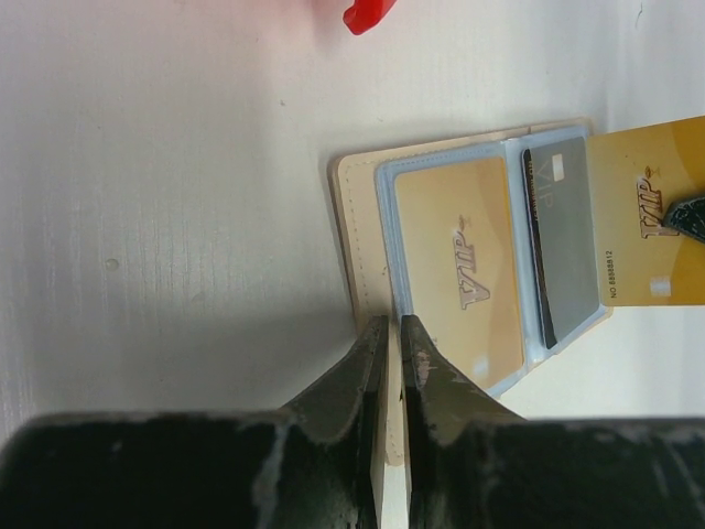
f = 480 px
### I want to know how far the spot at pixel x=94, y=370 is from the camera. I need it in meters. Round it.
0.11

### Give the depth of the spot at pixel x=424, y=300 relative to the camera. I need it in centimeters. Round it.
16

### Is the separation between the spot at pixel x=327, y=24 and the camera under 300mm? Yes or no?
Yes.

